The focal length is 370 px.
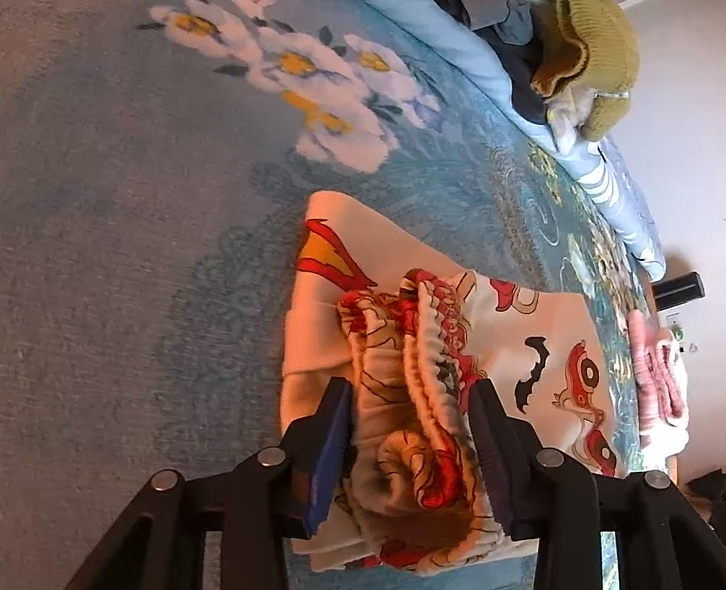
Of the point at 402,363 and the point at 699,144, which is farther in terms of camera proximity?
the point at 699,144

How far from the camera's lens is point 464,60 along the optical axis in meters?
0.307

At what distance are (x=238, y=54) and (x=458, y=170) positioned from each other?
17.4 cm

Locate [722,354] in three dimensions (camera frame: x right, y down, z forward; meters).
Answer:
(1.905, 0.337, 1.246)

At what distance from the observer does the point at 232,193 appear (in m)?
0.137

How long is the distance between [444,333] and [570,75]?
0.311m

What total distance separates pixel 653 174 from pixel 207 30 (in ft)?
8.392

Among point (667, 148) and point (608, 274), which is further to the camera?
point (667, 148)

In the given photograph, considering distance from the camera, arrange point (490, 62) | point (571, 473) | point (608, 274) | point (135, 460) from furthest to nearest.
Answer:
point (608, 274)
point (490, 62)
point (135, 460)
point (571, 473)

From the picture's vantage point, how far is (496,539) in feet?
0.282

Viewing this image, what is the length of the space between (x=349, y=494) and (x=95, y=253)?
11.1 centimetres

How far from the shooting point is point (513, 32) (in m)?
0.267

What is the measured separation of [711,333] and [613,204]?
1643 mm

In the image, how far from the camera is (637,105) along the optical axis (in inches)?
71.51

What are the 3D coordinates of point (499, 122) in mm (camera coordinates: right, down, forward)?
(148, -194, 357)

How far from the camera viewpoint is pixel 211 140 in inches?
5.37

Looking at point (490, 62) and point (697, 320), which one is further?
point (697, 320)

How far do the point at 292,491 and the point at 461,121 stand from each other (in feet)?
1.014

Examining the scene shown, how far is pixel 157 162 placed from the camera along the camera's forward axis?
0.118m

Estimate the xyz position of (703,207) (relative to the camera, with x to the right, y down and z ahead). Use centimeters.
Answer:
(198.6, -52.1, 142.8)

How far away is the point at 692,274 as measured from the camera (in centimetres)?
133.3

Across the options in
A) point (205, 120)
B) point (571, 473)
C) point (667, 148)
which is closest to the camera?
point (571, 473)

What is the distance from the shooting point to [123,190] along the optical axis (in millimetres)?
107
